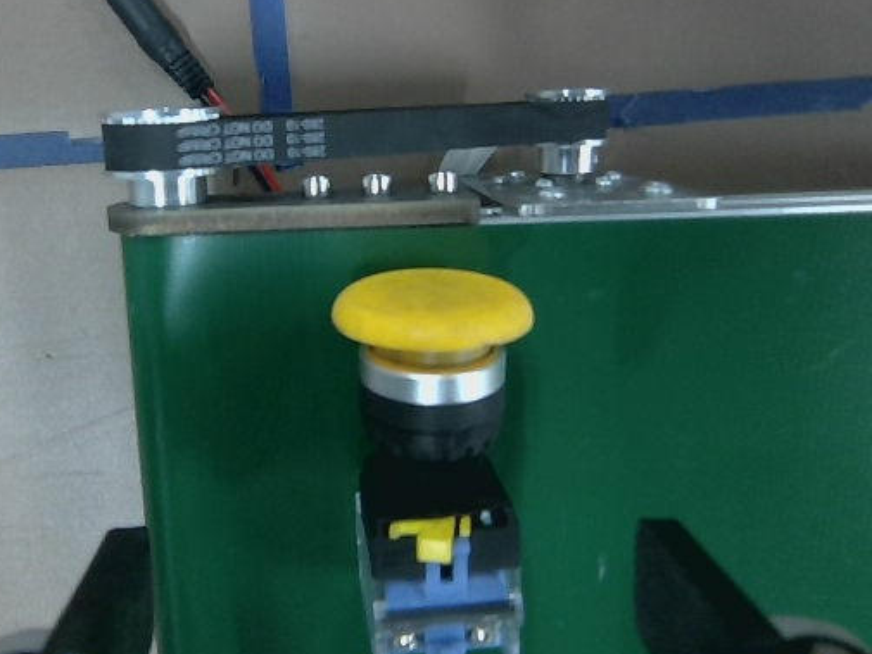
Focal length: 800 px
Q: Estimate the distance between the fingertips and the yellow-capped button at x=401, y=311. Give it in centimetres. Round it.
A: 5 cm
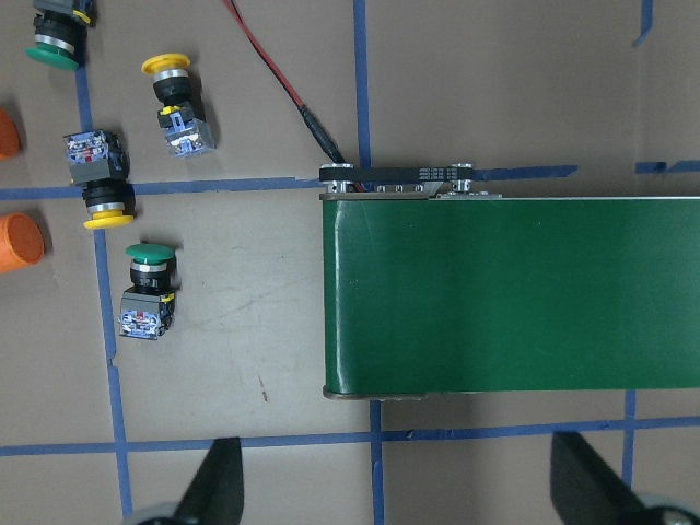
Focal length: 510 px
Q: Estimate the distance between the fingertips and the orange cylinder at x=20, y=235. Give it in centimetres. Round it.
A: 40 cm
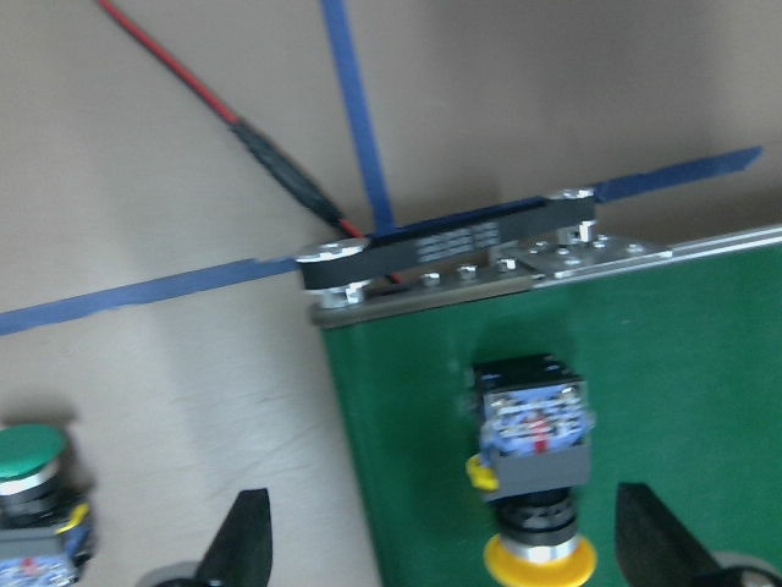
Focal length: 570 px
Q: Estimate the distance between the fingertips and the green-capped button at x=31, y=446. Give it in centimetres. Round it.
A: 20 cm
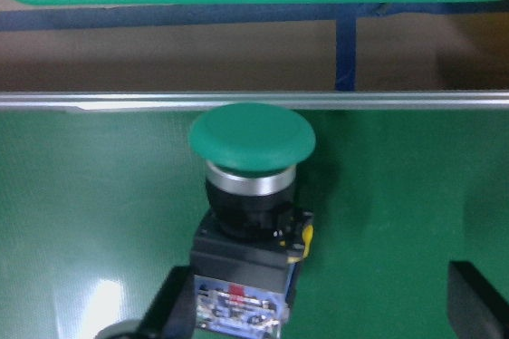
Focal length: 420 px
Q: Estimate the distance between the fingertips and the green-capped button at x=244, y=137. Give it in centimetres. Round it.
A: 7 cm
